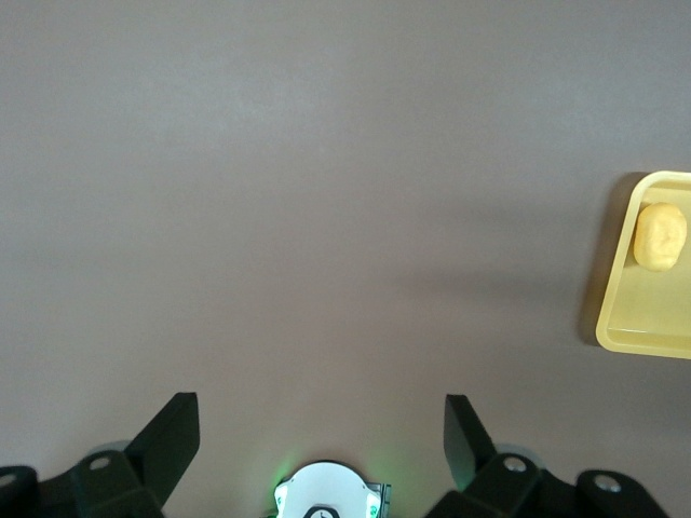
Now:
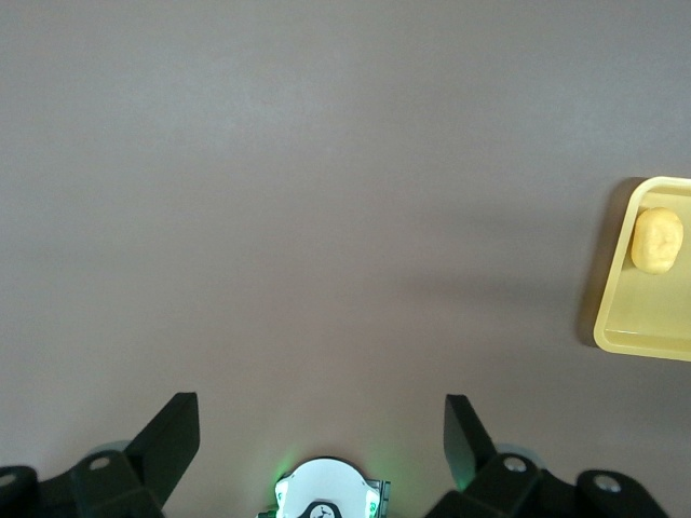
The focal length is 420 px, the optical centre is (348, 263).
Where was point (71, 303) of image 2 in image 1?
[65, 309]
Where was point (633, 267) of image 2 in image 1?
[635, 264]
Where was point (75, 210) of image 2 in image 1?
[65, 215]
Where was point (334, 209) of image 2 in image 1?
[328, 210]
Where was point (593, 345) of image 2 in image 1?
[595, 344]
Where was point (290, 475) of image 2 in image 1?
[290, 479]
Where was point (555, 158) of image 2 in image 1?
[554, 153]
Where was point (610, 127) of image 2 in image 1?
[610, 121]
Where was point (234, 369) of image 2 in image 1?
[231, 373]
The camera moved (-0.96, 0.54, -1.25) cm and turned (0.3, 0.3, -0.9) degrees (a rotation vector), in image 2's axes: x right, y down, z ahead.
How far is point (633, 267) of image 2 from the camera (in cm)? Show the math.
Match in image 1: (635, 264)
Lens distortion: small
Without the rotation = (635, 264) rotated by (-0.3, -0.3, 0.9) degrees = (632, 271)
Parallax in y = 271 − 267 = 4 px, too small to triangulate
Estimated depth ≈ 60.1 cm
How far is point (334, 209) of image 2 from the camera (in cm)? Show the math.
Match in image 1: (328, 210)
Lens distortion: small
Without the rotation = (328, 210) rotated by (-0.3, -0.3, 0.9) degrees = (327, 212)
Parallax in x = 327 − 334 = -7 px, too small to triangulate
Estimated depth ≈ 62.2 cm
